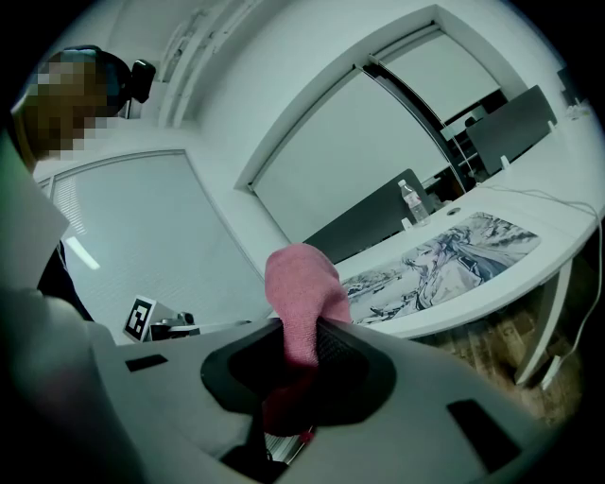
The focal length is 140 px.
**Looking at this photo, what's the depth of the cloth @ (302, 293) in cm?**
8.8 centimetres.

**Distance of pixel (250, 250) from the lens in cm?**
102.6 centimetres.

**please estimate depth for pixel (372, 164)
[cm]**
76.5 centimetres.

